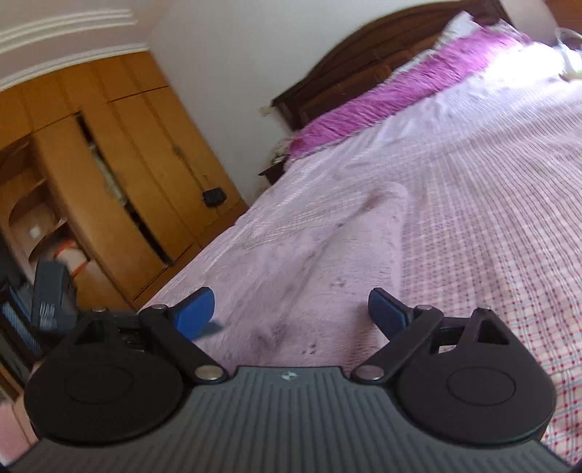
Which is more close to camera, the spot at (447, 77) or the spot at (135, 262)?

The spot at (447, 77)

Estimate depth: the dark wooden headboard located at (363, 73).

1.76m

Estimate how far from the lens the spot at (269, 176) is.

2.19m

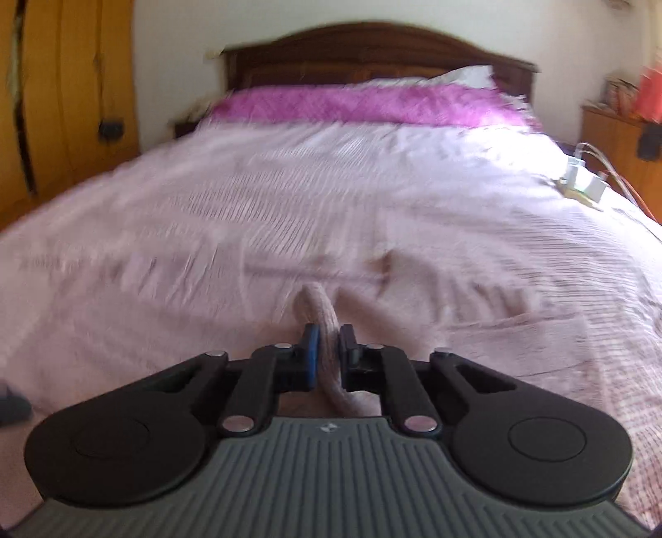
Which is more close to camera, the headboard located at (372, 46) or the spot at (326, 161)?

The spot at (326, 161)

Estimate depth: the spot at (453, 283).

0.26m

Estimate how far from the lens the spot at (203, 72) is.

1.88m

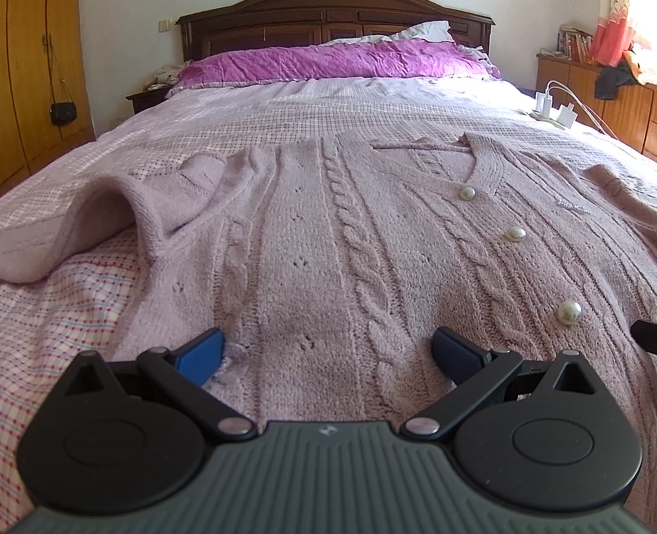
Which is more close to camera, the spot at (553, 415) or the pink cardigan located at (324, 257)?

The spot at (553, 415)

Estimate depth: the spot at (158, 268).

0.17m

Estimate how far from the lens the spot at (408, 161) is.

0.32m

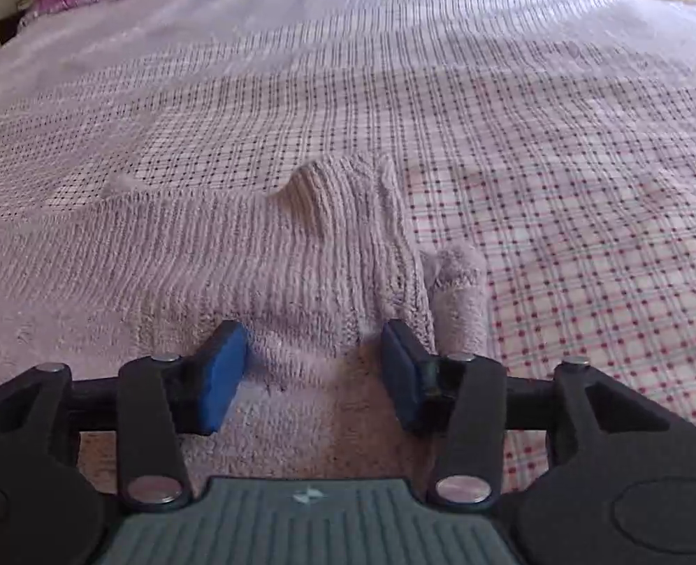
Which is more close to camera, the spot at (382, 371) or the pale lilac knit garment located at (242, 250)?

The spot at (382, 371)

Estimate depth: the checked bedspread located at (627, 264).

0.18m

Estimate how far from the lens the spot at (506, 141) is.

0.25m

